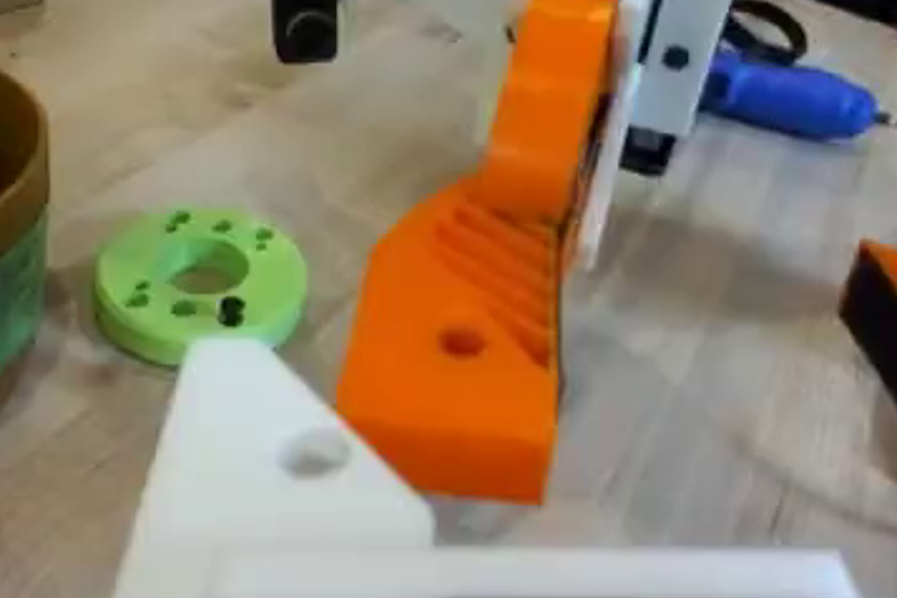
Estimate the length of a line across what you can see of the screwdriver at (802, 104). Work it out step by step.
True span: about 4.3 cm
Edge pixels: (796, 133), (811, 69)
Span in pixels = sqrt((811 - 796)^2 + (133 - 69)^2) = 66 px
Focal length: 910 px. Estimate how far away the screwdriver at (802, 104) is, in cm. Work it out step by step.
Distance from the camera = focal length * true span / span in pixels = 910 * 4.3 / 66 = 59.3 cm
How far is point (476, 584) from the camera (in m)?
0.09
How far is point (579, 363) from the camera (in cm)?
41.3
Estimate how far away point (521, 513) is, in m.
0.34
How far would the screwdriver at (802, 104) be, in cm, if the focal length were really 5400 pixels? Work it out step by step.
Distance from the camera = focal length * true span / span in pixels = 5400 * 4.3 / 66 = 351.8 cm
